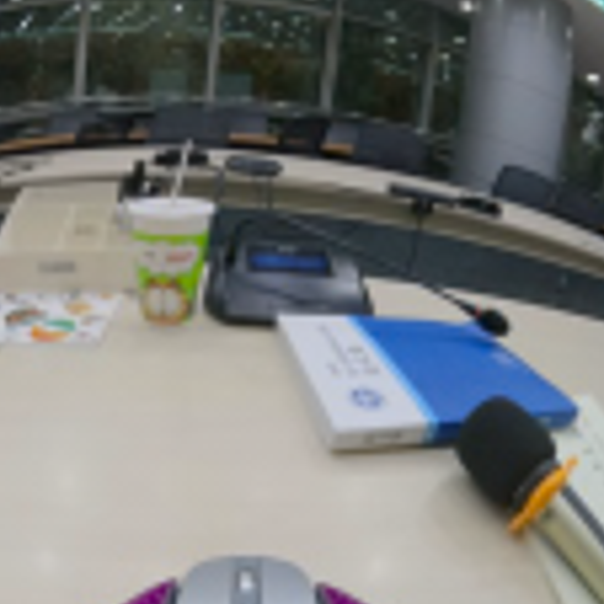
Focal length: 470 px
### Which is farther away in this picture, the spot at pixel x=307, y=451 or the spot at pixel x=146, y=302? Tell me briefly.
Looks like the spot at pixel x=146, y=302.

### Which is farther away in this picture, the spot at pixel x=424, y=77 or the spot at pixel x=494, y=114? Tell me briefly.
Looks like the spot at pixel x=424, y=77.

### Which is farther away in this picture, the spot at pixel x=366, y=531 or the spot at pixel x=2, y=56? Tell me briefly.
Looks like the spot at pixel x=2, y=56.

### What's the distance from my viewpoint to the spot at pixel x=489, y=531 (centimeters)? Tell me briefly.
About 30.5 cm.

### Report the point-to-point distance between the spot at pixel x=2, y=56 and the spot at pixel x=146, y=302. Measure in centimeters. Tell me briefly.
approx 534.8 cm

